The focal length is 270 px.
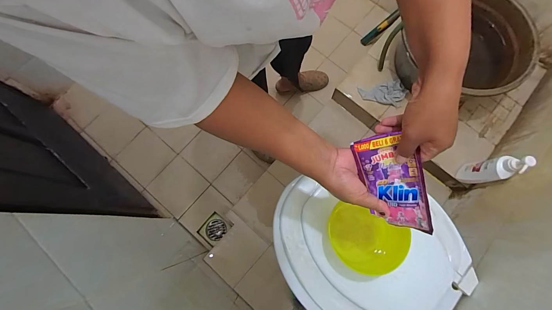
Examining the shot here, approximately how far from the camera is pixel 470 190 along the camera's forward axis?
96.1cm

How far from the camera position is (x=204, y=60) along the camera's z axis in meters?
0.27

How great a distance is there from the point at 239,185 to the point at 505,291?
35.60 inches

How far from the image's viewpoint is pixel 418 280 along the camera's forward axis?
62.2cm

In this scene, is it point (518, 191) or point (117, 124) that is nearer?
point (518, 191)

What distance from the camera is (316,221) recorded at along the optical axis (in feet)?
2.08

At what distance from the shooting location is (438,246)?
643mm

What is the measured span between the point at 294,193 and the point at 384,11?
3.964 ft

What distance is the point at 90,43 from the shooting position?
0.18 meters

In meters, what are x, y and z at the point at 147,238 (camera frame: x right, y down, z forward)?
(-0.454, 0.298, 0.966)

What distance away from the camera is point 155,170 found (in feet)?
3.91

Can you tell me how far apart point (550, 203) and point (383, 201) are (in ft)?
1.76

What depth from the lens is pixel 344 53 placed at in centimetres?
139.5

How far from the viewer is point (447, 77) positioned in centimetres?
28.5

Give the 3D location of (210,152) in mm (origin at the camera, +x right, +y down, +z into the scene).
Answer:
(-287, -13, 1187)

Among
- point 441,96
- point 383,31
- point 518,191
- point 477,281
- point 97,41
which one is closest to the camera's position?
point 97,41

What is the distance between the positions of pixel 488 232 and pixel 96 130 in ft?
5.11

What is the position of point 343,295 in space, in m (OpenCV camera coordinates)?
(0.148, 0.311, 0.600)

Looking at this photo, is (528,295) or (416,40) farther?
(528,295)

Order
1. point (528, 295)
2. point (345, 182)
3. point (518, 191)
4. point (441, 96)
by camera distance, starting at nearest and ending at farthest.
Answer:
1. point (441, 96)
2. point (345, 182)
3. point (528, 295)
4. point (518, 191)

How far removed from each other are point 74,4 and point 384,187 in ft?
1.28

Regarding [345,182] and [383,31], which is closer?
[345,182]

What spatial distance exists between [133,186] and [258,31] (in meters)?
1.13
